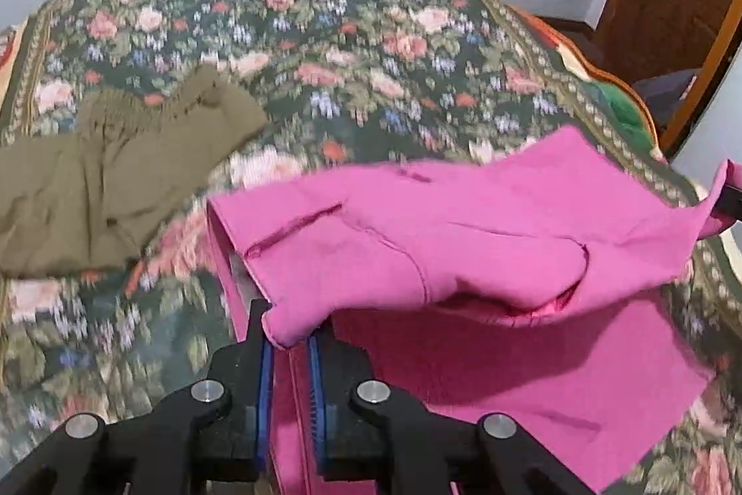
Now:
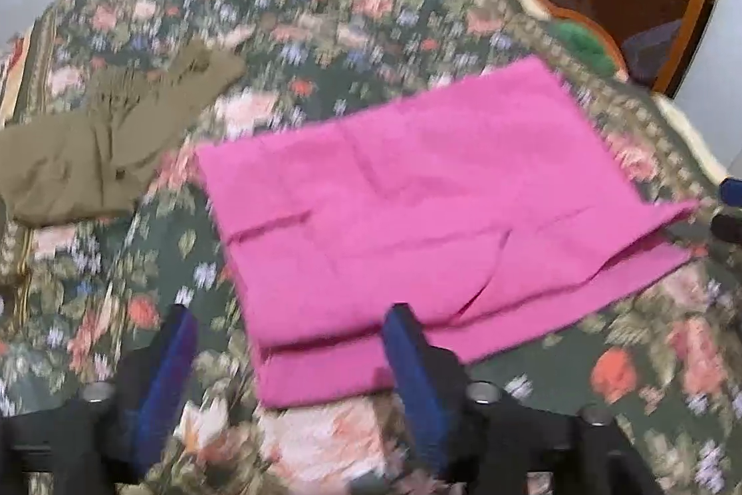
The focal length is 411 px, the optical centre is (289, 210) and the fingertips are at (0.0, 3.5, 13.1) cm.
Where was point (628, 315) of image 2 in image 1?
[663, 459]
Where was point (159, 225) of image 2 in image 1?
[165, 327]
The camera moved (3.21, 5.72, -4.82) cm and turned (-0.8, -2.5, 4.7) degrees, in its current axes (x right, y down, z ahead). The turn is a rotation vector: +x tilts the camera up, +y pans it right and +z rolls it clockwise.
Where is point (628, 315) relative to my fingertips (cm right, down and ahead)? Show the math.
In image 1: (663, 459)
Lens distortion: too large to triangulate
Estimated depth ≈ 15.5 cm
Right of the camera ≈ 17.8 cm
Down from the camera ≈ 5.5 cm
Offset = (right, down, depth) − fingertips = (17.8, 5.5, 15.5) − (0.0, 3.5, 13.1) = (17.8, 2.0, 2.4) cm
Between the fingers? no
